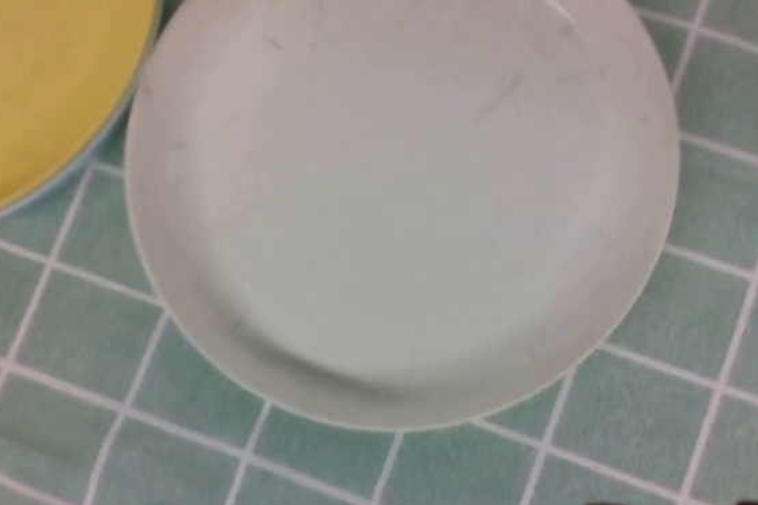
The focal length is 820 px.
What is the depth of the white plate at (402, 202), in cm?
28.7
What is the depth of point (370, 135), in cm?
31.1
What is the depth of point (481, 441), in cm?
29.6
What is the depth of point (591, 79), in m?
0.305
